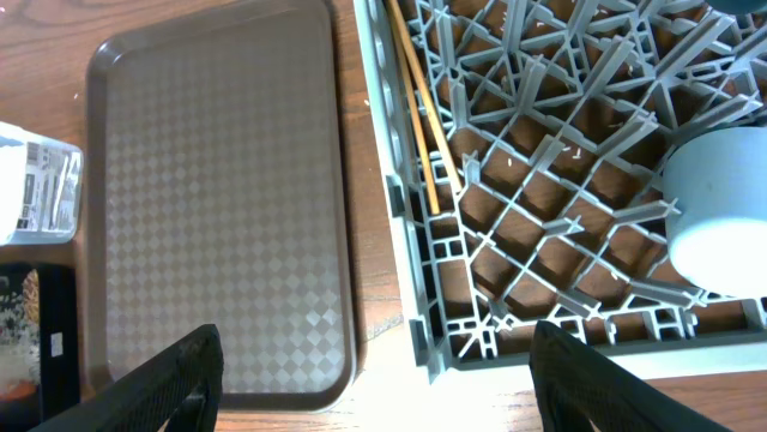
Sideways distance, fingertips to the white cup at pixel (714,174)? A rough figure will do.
Right by 19cm

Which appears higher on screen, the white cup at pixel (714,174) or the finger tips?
The white cup at pixel (714,174)

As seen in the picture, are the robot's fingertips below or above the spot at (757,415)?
Above

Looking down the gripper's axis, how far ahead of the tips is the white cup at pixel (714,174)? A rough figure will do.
14cm

